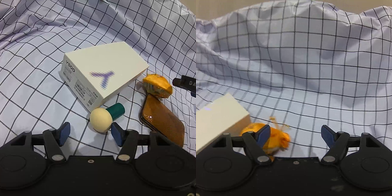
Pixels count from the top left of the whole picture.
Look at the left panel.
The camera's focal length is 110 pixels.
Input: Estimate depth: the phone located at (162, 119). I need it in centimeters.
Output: Roughly 21.3 centimeters from the viewpoint.
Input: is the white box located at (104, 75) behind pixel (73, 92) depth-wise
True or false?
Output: False.
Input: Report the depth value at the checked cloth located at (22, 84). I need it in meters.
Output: It's 0.167 meters away.
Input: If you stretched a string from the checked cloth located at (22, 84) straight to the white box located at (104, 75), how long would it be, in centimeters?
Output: Around 14.3 centimeters.
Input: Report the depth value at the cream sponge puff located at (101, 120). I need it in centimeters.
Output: 15.6 centimeters or so.
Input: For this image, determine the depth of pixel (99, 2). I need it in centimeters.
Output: That's 25.0 centimeters.
